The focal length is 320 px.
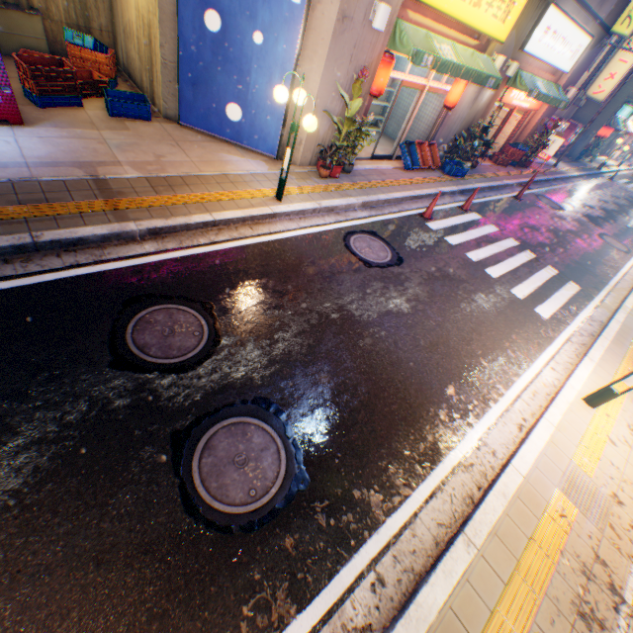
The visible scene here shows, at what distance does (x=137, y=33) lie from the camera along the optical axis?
8.10 metres

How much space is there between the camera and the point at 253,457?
371cm

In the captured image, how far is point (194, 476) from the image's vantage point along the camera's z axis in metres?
3.40

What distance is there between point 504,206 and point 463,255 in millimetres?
6067

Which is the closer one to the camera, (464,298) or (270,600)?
(270,600)

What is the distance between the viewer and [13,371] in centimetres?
356

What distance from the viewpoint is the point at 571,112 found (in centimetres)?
2256

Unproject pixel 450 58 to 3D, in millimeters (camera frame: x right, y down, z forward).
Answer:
(3768, -7244, 8898)

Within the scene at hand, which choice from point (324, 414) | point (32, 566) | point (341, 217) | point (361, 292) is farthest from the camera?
point (341, 217)

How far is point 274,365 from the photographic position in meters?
4.62

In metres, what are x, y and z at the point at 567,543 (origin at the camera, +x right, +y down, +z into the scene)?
(3.10, 2.81, 3.91)

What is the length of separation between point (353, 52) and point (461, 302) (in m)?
6.39

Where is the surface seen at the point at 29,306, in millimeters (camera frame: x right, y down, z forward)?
(-3745, -135, 4125)

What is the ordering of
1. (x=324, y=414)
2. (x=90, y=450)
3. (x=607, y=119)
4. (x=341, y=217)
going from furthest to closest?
(x=607, y=119), (x=341, y=217), (x=324, y=414), (x=90, y=450)

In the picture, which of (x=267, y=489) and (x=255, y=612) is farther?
(x=267, y=489)

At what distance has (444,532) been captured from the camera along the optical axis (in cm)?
376

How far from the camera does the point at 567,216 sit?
14.6 m

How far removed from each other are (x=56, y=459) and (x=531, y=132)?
72.9 feet

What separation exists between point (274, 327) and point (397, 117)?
12.4 meters

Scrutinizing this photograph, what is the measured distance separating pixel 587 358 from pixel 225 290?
7638mm

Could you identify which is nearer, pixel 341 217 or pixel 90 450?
pixel 90 450

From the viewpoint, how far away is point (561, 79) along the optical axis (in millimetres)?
14867

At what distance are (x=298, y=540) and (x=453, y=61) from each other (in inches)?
462
